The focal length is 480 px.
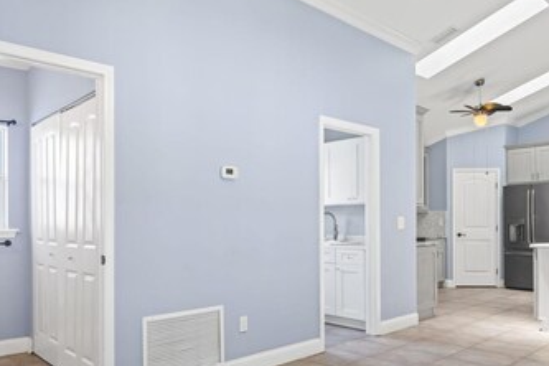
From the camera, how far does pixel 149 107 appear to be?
3.21 meters

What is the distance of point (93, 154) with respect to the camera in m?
3.25

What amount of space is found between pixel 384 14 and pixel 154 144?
290cm

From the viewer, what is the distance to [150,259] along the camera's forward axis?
123 inches

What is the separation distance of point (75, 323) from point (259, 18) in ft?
9.08

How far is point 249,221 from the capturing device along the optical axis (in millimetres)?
3746

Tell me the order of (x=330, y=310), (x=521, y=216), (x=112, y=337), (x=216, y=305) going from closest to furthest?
(x=112, y=337), (x=216, y=305), (x=330, y=310), (x=521, y=216)

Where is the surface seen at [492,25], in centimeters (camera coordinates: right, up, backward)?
(264, 189, -611)

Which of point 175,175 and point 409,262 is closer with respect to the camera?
point 175,175

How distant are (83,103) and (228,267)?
161cm

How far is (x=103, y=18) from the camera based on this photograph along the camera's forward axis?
3070 mm

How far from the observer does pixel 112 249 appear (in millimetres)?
2954

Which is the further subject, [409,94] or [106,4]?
[409,94]

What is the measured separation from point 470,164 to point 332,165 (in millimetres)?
4746

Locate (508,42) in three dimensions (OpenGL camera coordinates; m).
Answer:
(2.99, 1.78, -6.42)

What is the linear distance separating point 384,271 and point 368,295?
0.32m

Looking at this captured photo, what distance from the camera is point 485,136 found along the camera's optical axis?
30.5 ft

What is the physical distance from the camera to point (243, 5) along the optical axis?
3.86m

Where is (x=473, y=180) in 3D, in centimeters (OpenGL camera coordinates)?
(366, 1, -900)

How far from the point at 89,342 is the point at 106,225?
945 millimetres

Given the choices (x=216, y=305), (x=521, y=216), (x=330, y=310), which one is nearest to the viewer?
(x=216, y=305)

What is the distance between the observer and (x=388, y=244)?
511 cm

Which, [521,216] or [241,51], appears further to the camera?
[521,216]
